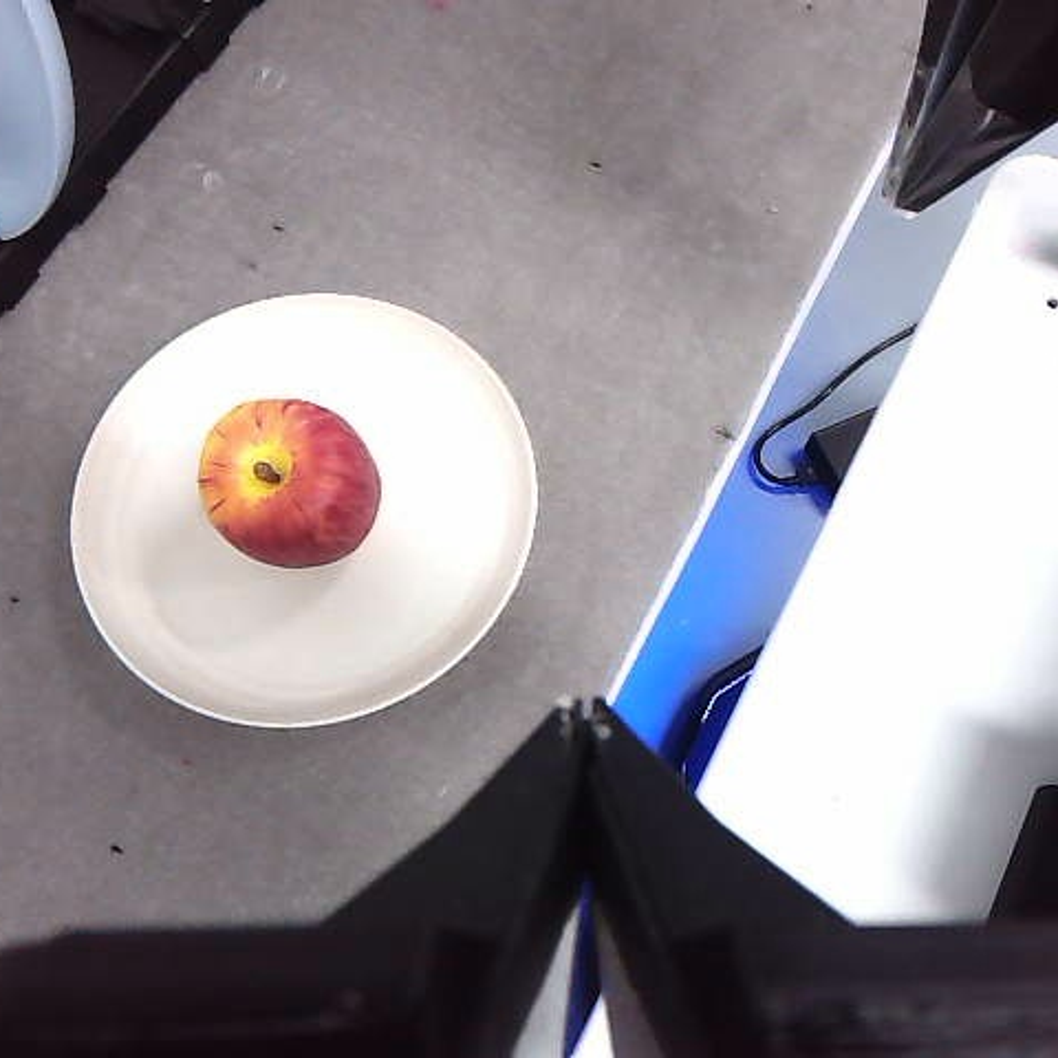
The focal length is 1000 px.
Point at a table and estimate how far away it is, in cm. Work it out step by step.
Location: (589, 201)
Opposite edges: (57, 253), (598, 688)
Size in the image = sqrt((598 - 57)^2 + (688 - 253)^2) = 694 px
True size ≈ 34.7 cm
Distance = focal length * true size / size in the image = 1000 * 34.7 / 694 = 50.0 cm
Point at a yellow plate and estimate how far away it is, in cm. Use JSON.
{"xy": [422, 552], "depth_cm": 45.1}
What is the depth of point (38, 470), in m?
0.470
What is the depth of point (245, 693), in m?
0.430
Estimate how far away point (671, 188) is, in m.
0.517
